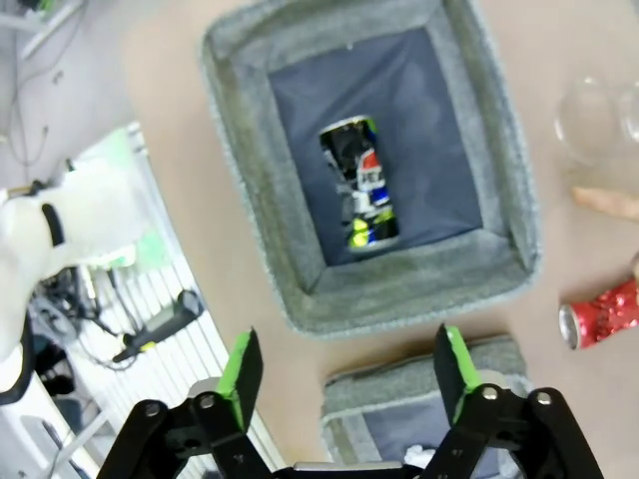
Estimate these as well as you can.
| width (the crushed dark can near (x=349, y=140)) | 4.2 cm. |
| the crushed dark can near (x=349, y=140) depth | 28.9 cm. |
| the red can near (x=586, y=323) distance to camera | 29.3 cm. |
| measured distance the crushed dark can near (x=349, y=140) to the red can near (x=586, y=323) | 29.5 cm. |
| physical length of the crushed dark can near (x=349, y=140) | 11.3 cm. |
